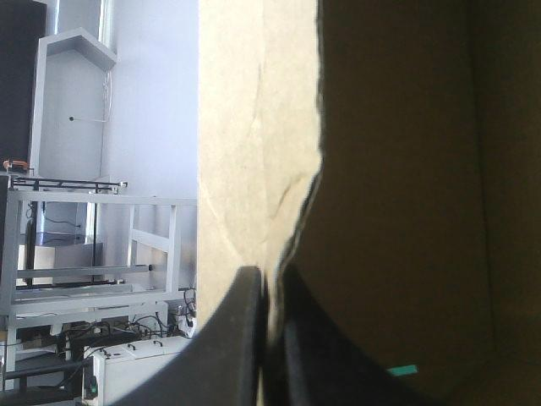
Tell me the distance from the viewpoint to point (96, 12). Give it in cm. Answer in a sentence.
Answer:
Measured from the camera, point (96, 12) is 414 cm away.
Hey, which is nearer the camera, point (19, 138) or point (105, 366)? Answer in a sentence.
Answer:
Between point (19, 138) and point (105, 366), the one closer to the camera is point (105, 366).
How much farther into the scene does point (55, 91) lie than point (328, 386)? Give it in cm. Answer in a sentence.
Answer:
Compared with point (328, 386), point (55, 91) is farther from the lens by 394 cm.
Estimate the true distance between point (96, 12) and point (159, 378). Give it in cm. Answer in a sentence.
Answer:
The actual distance between point (96, 12) and point (159, 378) is close to 471 cm.
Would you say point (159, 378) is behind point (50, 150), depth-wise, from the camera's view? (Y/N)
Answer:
N
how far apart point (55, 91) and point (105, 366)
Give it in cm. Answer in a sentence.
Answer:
As the crow flies, point (55, 91) to point (105, 366) is 278 cm.
